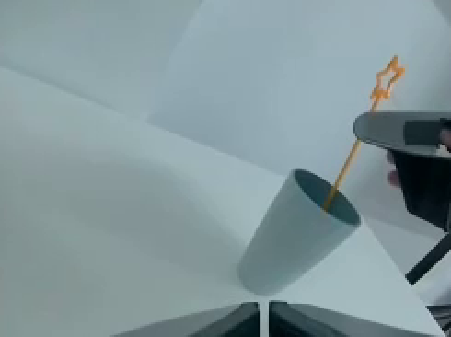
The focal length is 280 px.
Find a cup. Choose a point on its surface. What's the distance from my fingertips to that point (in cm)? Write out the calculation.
Where the fingertips would meet: pixel (279, 299), depth: about 11.0 cm
Cup: pixel (297, 232), depth: about 22.9 cm
Ahead = object depth - fingertip depth = 22.9 - 11.0 = 11.9 cm
Right of the fingertips: about 2.3 cm
Down from the fingertips: about -0.2 cm
Straight-line distance = sqrt(ahead^2 + right^2 + down^2) = sqrt(11.9^2 + 2.3^2 + (-0.2)^2) = 12.1 cm
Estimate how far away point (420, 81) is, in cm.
73.5
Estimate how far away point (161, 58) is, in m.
0.39
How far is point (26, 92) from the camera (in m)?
0.31
